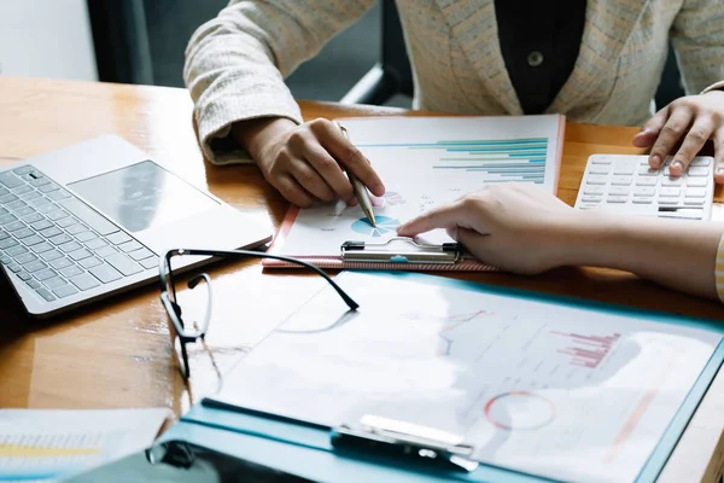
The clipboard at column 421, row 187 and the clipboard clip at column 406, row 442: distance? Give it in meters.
roughly 0.395 m
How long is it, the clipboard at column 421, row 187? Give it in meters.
roughly 0.318 m
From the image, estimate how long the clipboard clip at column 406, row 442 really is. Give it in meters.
roughly 0.101 m
